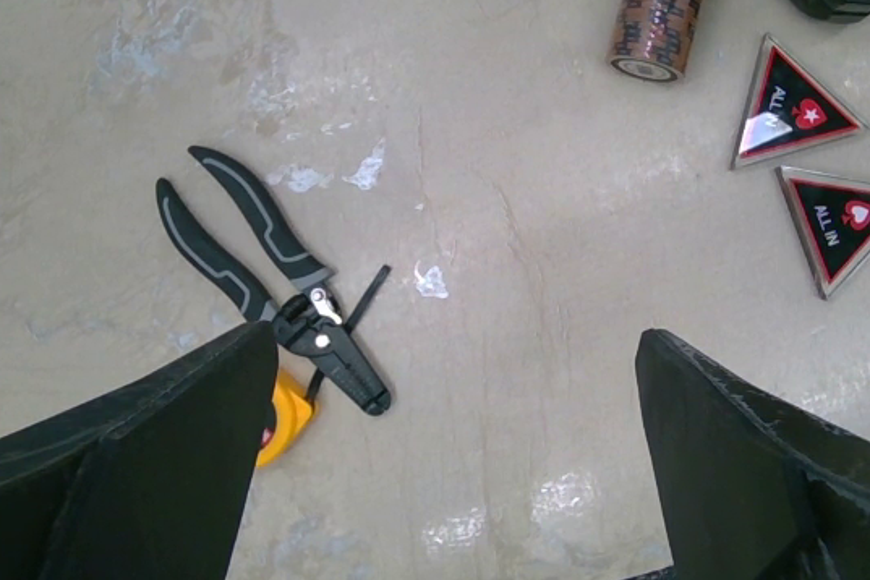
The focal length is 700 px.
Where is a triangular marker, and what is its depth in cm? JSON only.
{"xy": [846, 211], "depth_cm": 34.5}
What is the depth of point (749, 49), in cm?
35.7
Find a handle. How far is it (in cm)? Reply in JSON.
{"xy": [307, 272], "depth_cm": 37.4}
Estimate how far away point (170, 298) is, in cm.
39.2
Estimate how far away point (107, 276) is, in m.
0.397
